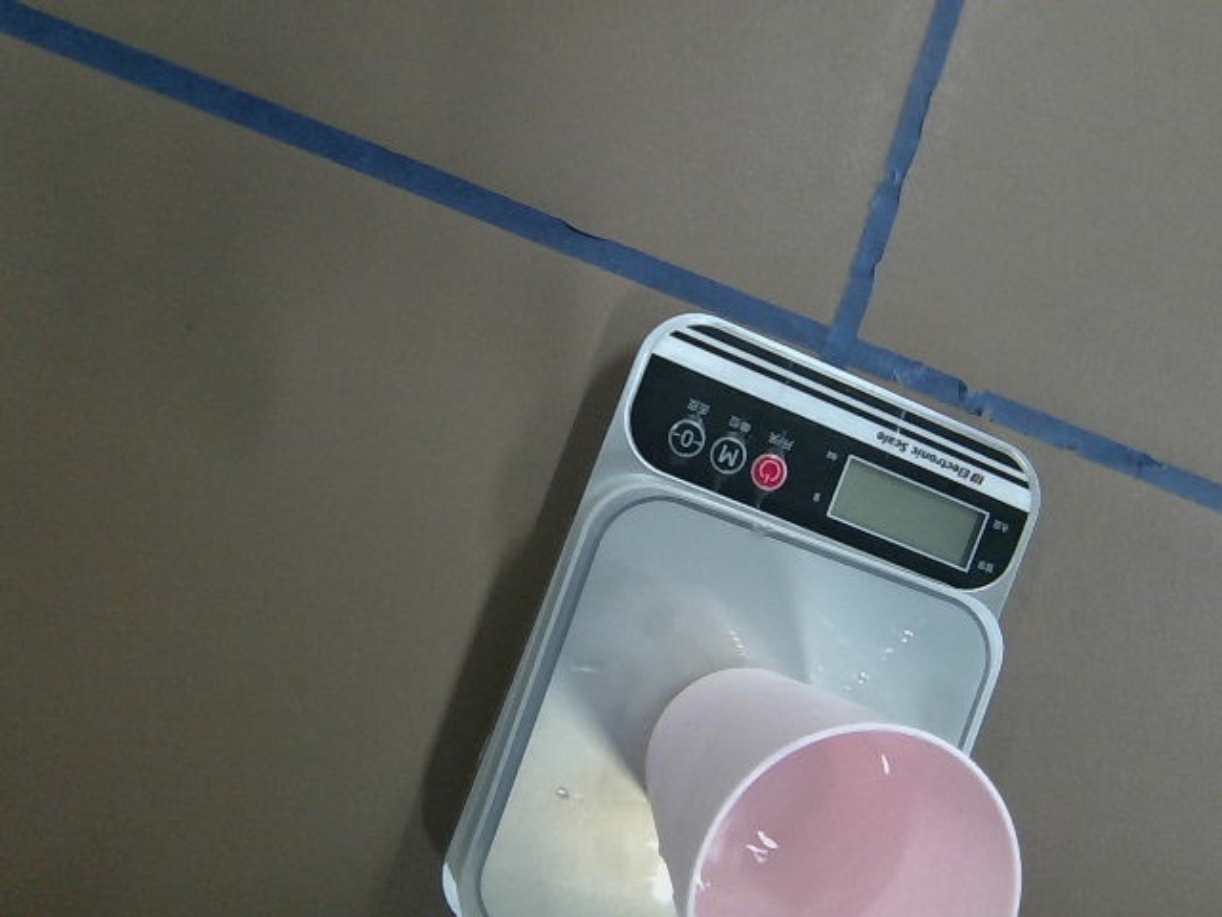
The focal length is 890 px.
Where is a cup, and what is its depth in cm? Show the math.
Location: (799, 849)
Endpoints: (648, 792), (995, 792)
Span in the image = 995 − 648 = 347 px
Physical span ≈ 8.8 cm
Depth = focal length × physical span / span in the image = 890 × 8.8 / 347 = 22.6 cm
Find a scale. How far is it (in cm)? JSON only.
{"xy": [791, 520], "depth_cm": 28.5}
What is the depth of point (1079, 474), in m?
0.321
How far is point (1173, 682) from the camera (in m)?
0.334
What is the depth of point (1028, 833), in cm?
32.7
